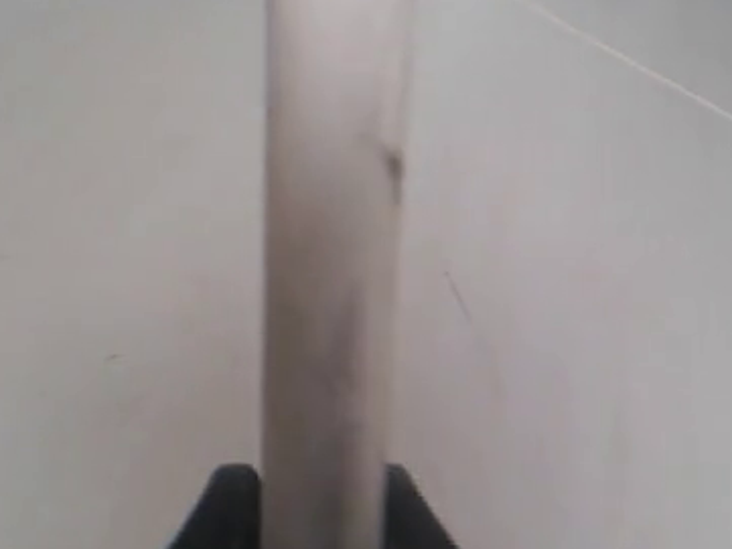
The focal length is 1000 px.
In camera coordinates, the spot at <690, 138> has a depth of 60.5 cm.
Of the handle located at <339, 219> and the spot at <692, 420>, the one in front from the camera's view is the handle located at <339, 219>.
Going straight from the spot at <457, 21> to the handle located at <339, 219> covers 53.4 cm.
